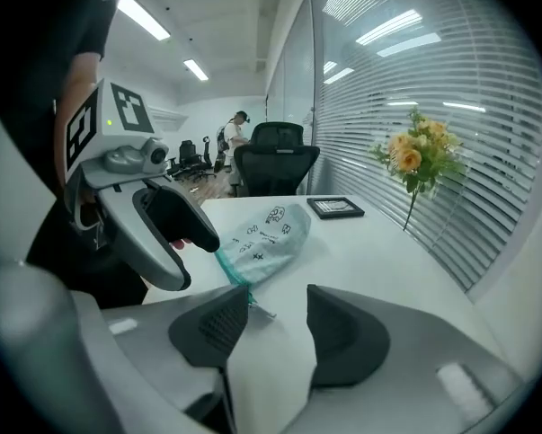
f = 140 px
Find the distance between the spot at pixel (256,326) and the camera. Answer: 0.15 meters
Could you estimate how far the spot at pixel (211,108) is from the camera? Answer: 3.60 meters
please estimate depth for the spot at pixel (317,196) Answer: 0.50 meters
